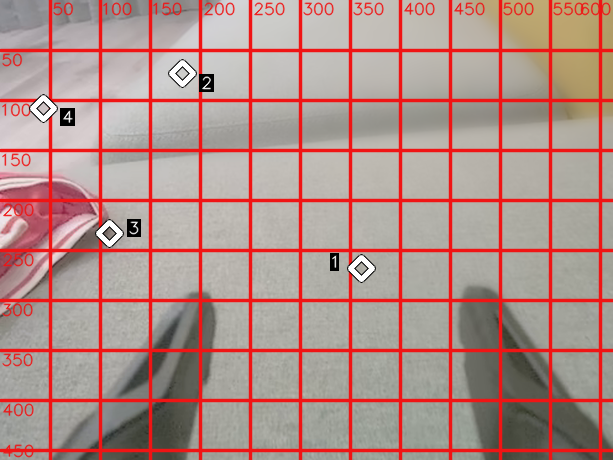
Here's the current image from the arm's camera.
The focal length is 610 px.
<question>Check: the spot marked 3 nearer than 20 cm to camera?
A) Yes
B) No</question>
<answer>B) No</answer>
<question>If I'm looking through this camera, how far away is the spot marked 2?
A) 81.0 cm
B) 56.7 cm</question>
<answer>A) 81.0 cm</answer>
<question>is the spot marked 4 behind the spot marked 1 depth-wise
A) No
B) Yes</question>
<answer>B) Yes</answer>
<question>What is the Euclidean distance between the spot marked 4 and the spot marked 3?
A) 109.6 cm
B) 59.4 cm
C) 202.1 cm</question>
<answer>C) 202.1 cm</answer>
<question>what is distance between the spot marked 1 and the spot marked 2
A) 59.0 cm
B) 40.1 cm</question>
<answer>A) 59.0 cm</answer>
